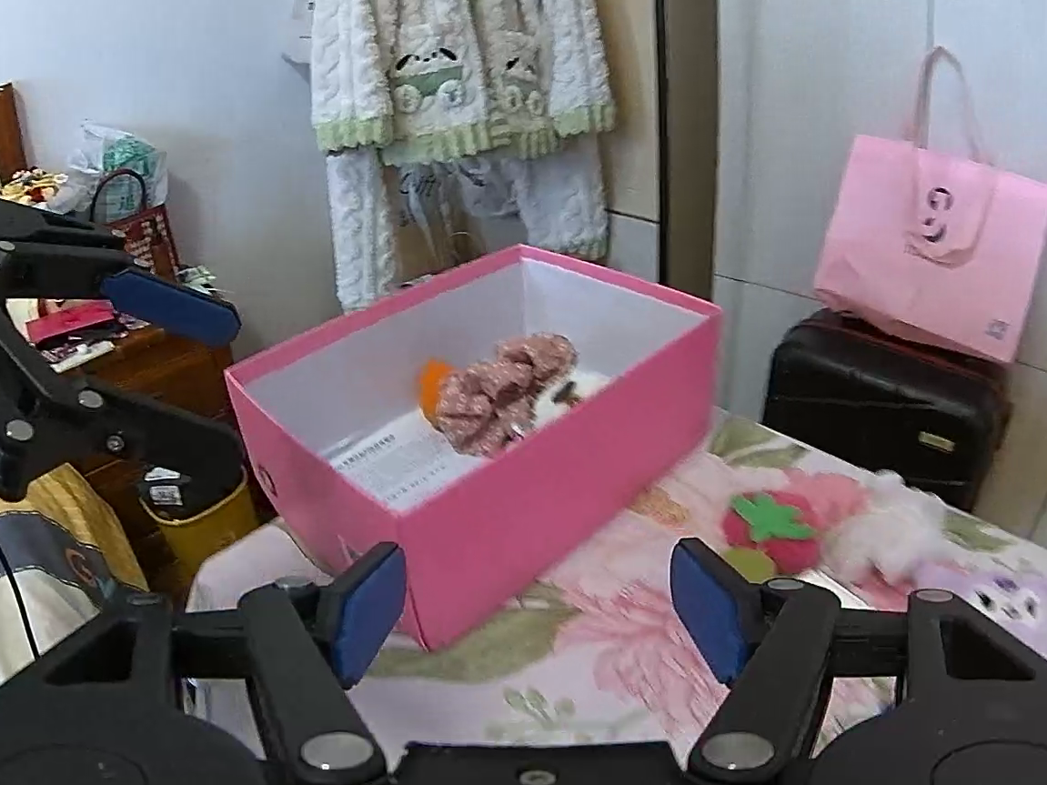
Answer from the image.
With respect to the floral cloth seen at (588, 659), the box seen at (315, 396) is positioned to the left in the frame.
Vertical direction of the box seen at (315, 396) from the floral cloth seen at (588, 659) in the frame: up
